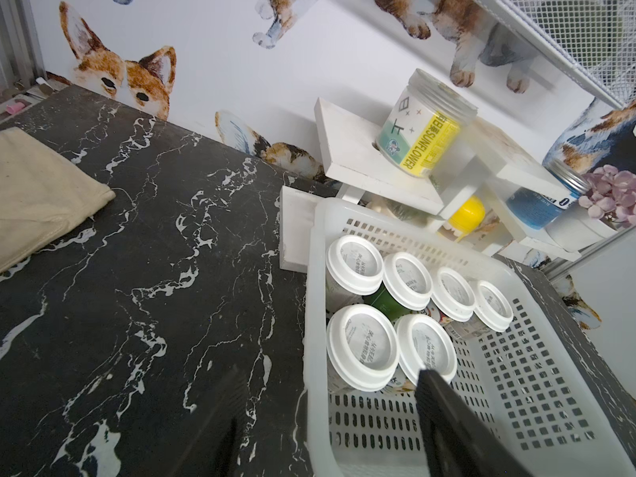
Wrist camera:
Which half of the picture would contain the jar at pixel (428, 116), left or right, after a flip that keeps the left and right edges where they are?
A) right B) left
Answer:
A)
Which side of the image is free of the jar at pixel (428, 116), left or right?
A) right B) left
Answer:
B)
